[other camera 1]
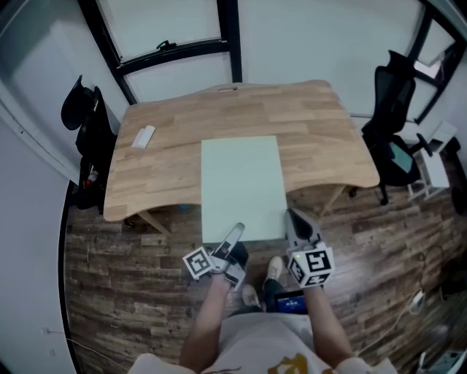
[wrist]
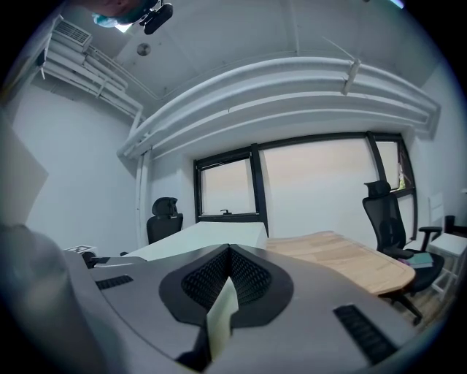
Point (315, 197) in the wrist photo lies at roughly 1022 mm from the camera.
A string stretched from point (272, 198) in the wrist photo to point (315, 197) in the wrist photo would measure 474 mm.
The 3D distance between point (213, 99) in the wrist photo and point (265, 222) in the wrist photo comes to 1308 mm.
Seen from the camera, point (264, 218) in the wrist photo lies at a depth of 1119 mm.
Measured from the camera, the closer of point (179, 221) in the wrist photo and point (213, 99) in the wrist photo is point (213, 99) in the wrist photo.
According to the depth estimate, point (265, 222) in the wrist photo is 1111 mm from the camera.
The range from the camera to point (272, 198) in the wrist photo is 1183 mm.
